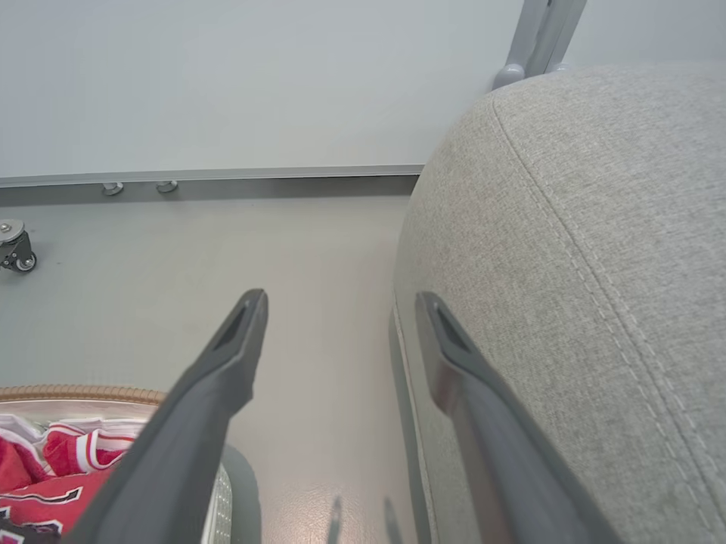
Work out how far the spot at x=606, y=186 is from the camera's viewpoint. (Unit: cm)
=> Roughly 18.8 centimetres from the viewpoint.
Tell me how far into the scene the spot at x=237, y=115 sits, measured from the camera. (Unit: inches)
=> Somewhere near 21.0 inches.
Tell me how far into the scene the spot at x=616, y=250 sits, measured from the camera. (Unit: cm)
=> 16.9 centimetres.
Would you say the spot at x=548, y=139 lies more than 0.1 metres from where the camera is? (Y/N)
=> Y
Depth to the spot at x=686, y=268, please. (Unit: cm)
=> It's roughly 15.4 centimetres from the lens.
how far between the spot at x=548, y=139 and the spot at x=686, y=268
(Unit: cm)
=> Estimated: 10.3 centimetres.
